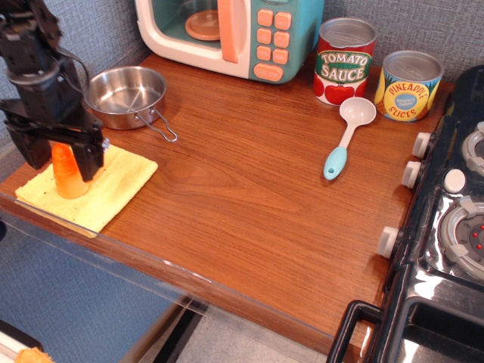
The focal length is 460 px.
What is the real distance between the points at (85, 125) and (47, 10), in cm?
9.2
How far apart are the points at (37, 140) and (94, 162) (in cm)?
5.9
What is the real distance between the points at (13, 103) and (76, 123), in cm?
7.0
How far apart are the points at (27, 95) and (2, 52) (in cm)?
4.1
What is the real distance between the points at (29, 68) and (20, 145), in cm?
9.3
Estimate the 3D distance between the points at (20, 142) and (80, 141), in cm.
6.7
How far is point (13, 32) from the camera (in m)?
0.339
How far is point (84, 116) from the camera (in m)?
0.396
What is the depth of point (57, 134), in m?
0.410
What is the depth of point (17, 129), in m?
0.411
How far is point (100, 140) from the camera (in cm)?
40.2
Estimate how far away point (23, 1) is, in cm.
31.5
